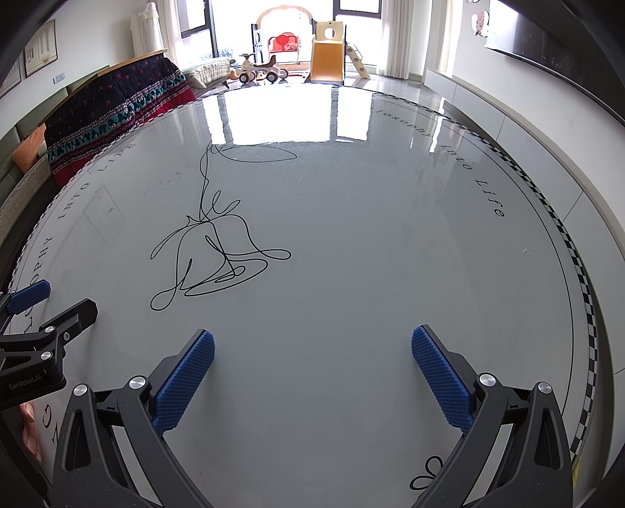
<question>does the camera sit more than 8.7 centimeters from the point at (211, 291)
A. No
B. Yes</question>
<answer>B</answer>
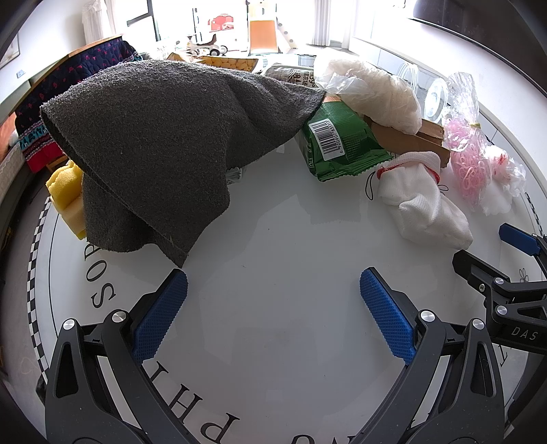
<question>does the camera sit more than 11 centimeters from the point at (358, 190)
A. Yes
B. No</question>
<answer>A</answer>
